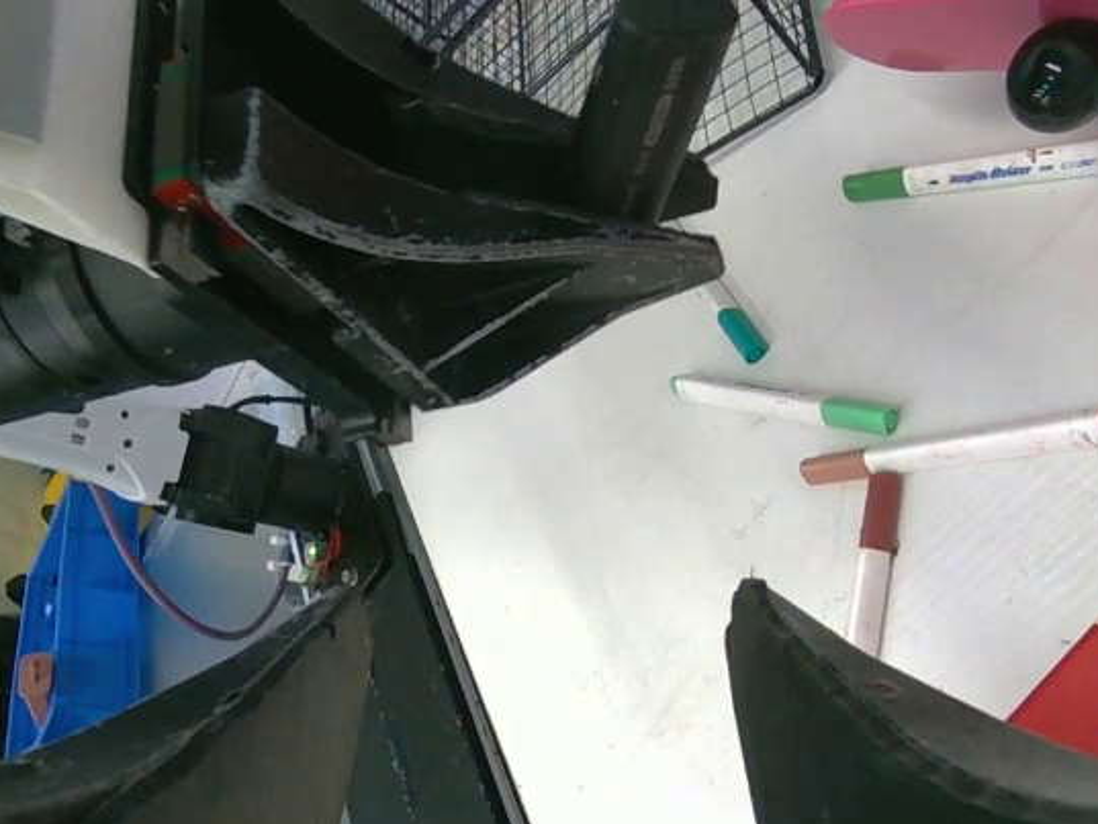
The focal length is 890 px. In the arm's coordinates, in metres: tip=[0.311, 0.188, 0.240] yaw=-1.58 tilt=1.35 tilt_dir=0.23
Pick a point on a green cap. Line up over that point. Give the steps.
Green cap: pixel (863, 418)
Going straight down, the gripper lands at: (1045, 716)
Error right in the image ≈ -0.044 m
Error up in the image ≈ 0.123 m
Image right, in the arm's axes = (cos(yaw), sin(yaw)) = (cos(-1.58), sin(-1.58)) = (-0.009, -1.000)
Image up, in the arm's axes = (-sin(yaw), cos(yaw)) = (1.000, -0.009)
Move = error right × image right + error up × image up = -0.044 × (-0.009, -1.000) + 0.123 × (1.000, -0.009) = (0.123, 0.043) m
New position = tip + move = (0.311, 0.188) + (0.123, 0.043) = (0.434, 0.231) m
Length of the move = √(0.123² + 0.043²) = 0.130 m
Lined up before moving (within 0.02 m)? 0.130 ≥ 0.02, so no
